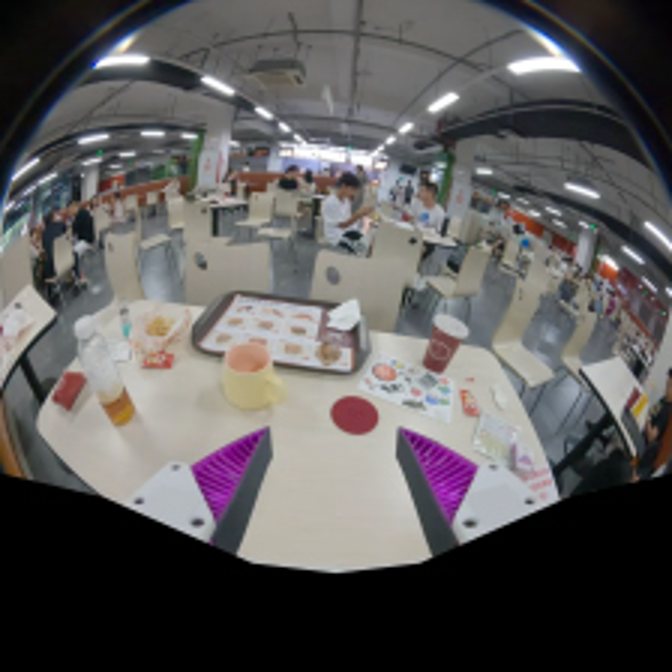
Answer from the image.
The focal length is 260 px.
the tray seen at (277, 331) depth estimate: 644 millimetres
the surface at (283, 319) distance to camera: 693 millimetres
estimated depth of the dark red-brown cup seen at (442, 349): 571 millimetres
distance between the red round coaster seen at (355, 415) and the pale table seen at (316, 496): 178 millimetres
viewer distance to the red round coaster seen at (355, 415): 473 millimetres
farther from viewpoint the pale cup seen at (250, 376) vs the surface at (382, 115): the surface at (382, 115)
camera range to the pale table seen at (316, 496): 332 millimetres
